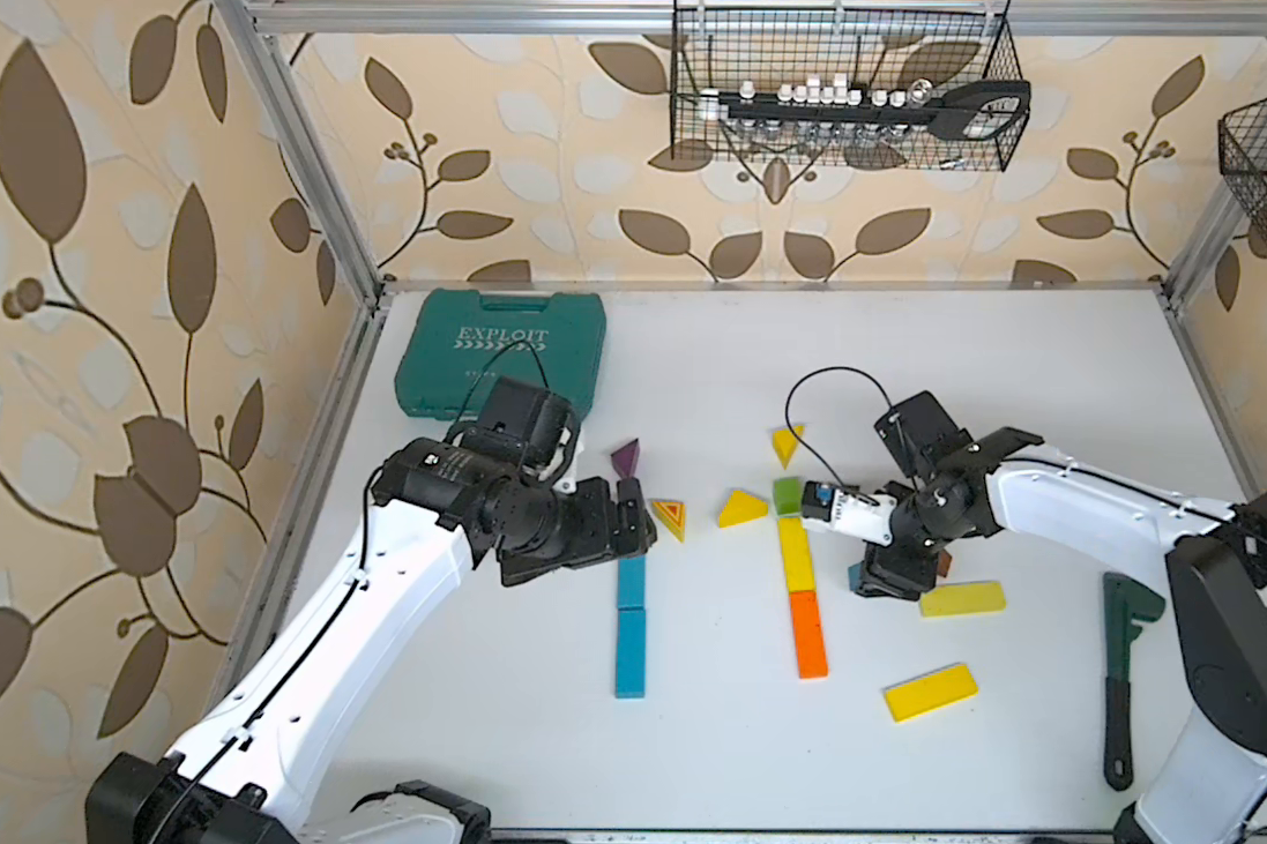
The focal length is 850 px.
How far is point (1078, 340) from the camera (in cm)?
120.7
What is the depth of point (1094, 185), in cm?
112.1
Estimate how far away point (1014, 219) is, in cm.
118.1
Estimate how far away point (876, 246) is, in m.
1.209
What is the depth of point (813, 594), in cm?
92.8
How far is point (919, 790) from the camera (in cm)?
84.2
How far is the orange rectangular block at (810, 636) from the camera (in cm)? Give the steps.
Edge pixels: (802, 591), (817, 682)
True size ~ 9.4 cm
Apparent size = sqrt((817 - 802)**2 + (682 - 591)**2) = 92 px
Distance = focal length * true size / apparent size = 850 * 9.4 / 92 = 86.8 cm
